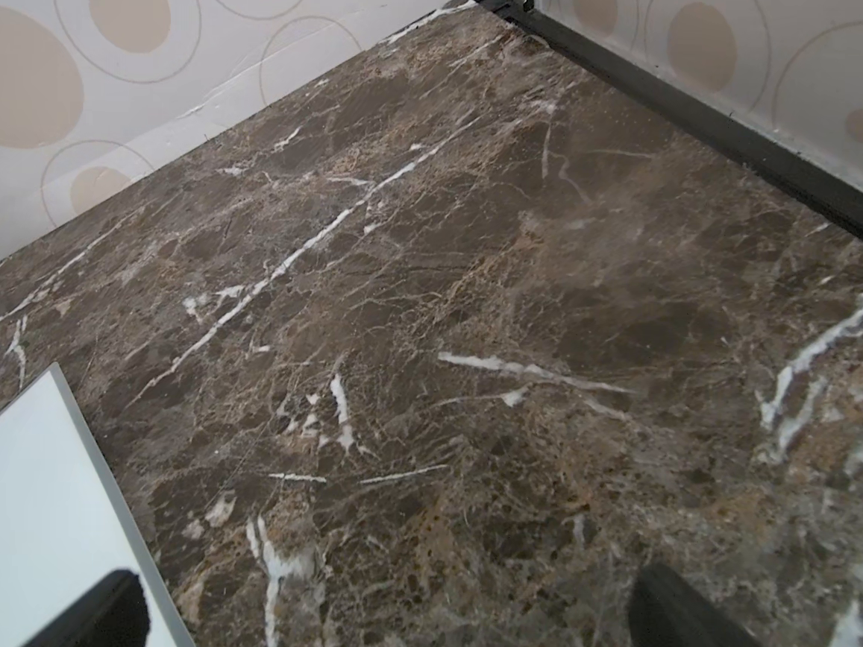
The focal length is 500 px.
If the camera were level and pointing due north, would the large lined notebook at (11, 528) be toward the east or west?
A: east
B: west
B: west
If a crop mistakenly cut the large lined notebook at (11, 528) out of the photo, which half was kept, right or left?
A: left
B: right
B: right
